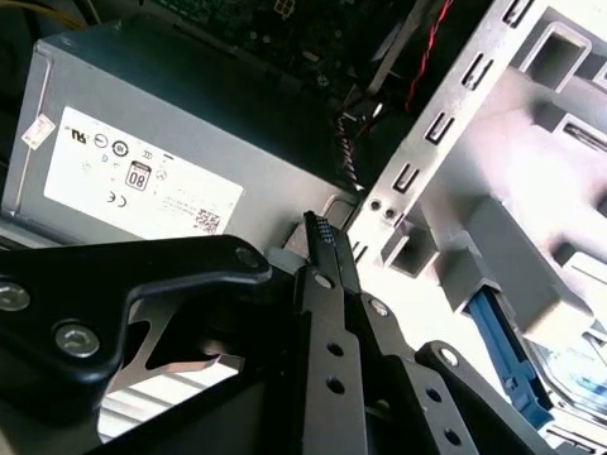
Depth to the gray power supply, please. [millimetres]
200 mm.
